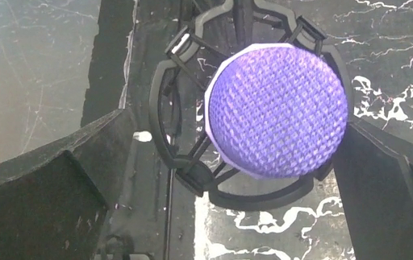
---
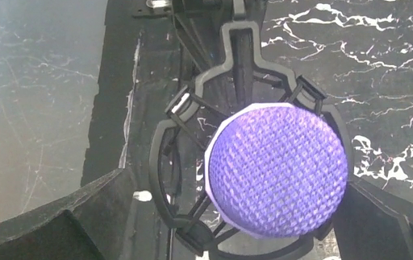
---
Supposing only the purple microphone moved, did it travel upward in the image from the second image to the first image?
yes
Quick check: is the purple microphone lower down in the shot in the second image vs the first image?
yes
